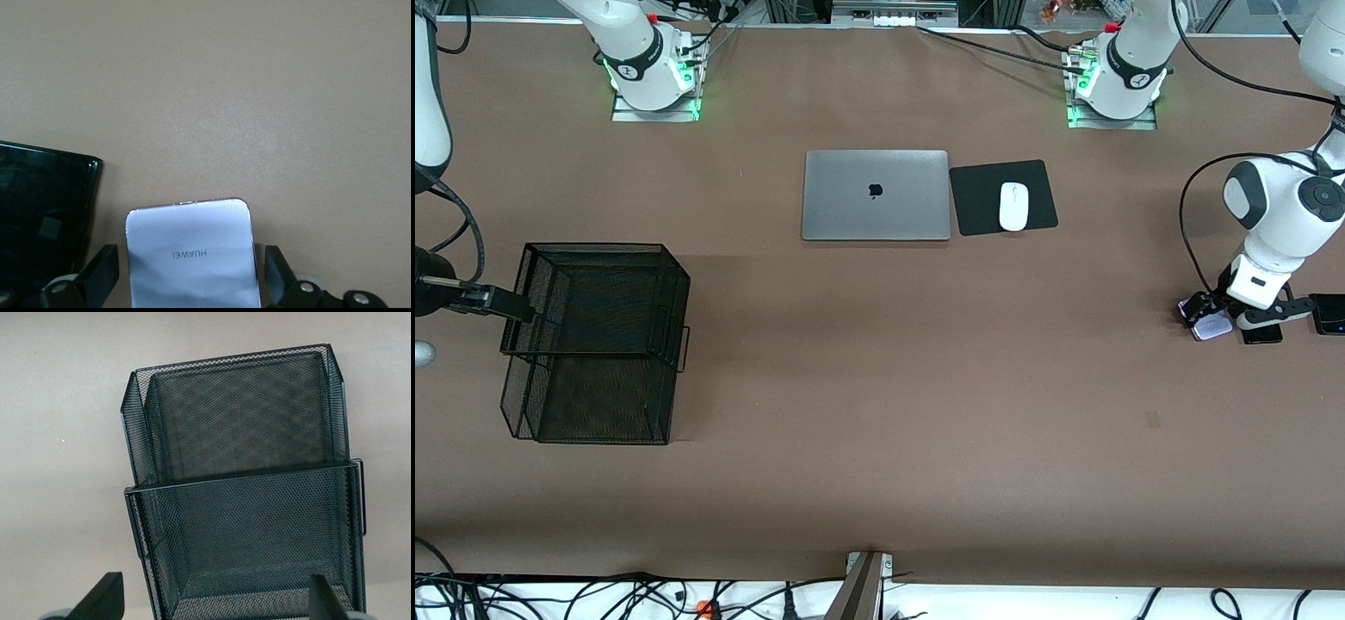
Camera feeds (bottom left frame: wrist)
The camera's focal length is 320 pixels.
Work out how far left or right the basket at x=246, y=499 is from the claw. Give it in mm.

That's 24 millimetres right.

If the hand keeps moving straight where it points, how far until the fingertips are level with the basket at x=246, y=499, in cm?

Something like 31.3 centimetres.

